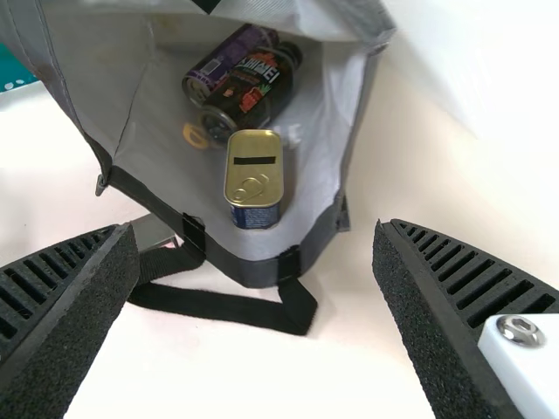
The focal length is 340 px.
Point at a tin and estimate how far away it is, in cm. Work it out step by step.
Location: (255, 92)
Opposite edges: (231, 69), (277, 115)
Span in the image = √((277 - 231)² + (115 - 69)²) = 65 px
Real span ≈ 7.5 cm
Distance = focal length · real span / span in the image = 340 · 7.5 / 65 = 39.2 cm
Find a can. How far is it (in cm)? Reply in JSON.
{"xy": [253, 192], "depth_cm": 32.7}
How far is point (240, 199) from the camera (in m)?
0.323
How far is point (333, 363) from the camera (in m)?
0.289
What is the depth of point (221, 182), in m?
0.387
